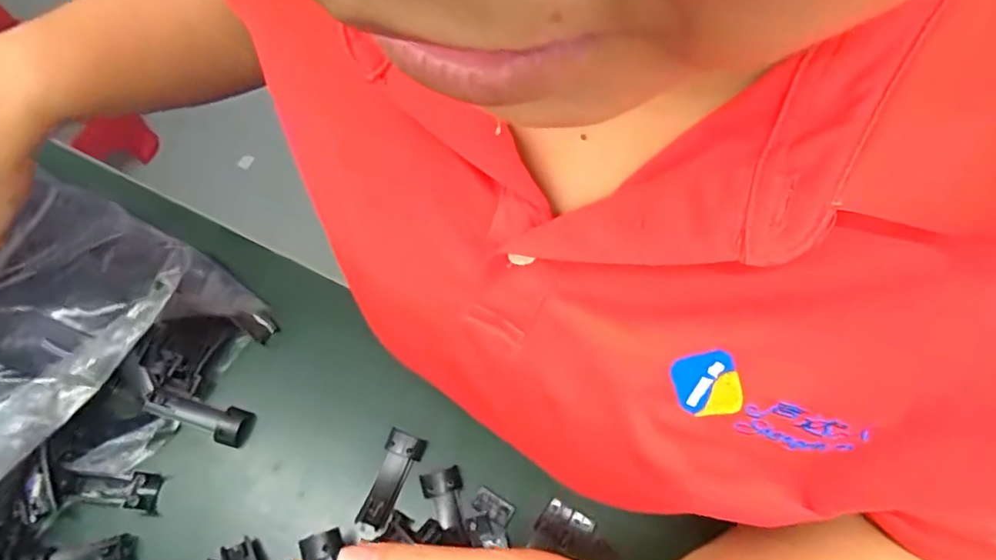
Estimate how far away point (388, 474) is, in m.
0.381
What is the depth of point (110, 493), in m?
0.377
